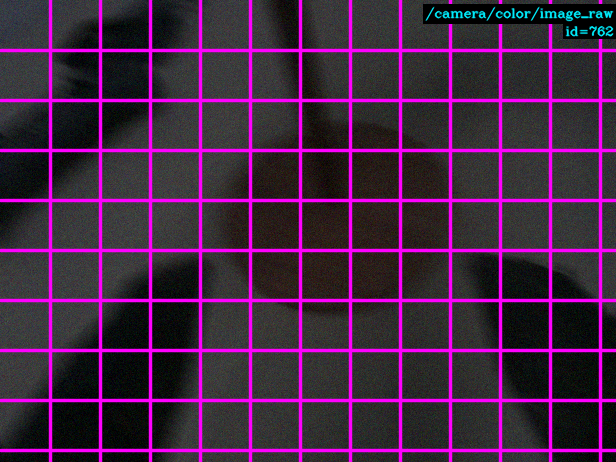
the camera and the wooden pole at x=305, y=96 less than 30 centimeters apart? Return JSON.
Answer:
{"answer": true}
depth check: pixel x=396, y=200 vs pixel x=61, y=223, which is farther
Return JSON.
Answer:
{"answer": "pixel x=61, y=223"}
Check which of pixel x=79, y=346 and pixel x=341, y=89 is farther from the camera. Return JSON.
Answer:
{"answer": "pixel x=341, y=89"}
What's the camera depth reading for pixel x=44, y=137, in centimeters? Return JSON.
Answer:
{"answer_cm": 29.9}
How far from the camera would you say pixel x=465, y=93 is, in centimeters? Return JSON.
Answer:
{"answer_cm": 27.4}
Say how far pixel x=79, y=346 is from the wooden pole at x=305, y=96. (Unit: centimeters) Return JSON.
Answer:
{"answer_cm": 13.2}
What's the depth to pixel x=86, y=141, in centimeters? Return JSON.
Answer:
{"answer_cm": 33.6}
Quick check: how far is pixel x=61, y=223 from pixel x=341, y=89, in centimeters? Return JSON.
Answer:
{"answer_cm": 24.0}
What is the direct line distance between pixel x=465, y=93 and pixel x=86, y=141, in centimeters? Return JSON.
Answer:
{"answer_cm": 31.9}
